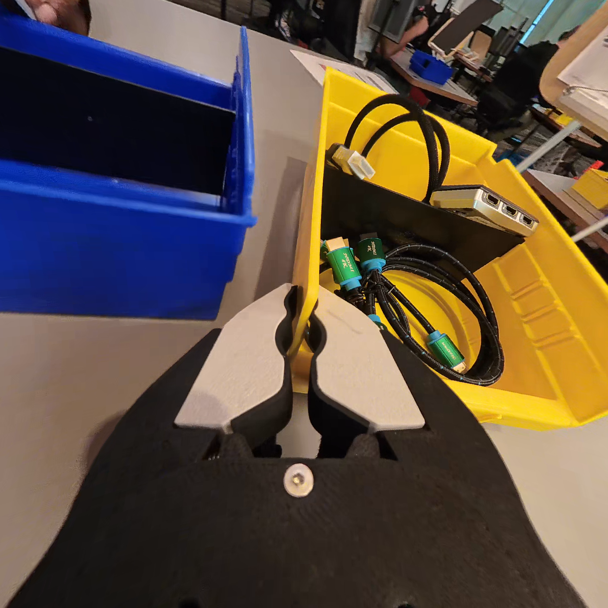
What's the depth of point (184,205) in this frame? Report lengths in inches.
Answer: 9.0 in
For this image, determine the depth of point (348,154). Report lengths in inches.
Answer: 8.3 in
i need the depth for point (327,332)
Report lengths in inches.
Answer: 3.7 in
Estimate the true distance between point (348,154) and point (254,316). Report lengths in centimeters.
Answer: 17.8 cm
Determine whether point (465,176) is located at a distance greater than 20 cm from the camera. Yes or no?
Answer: yes
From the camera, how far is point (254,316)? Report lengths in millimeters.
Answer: 102 mm
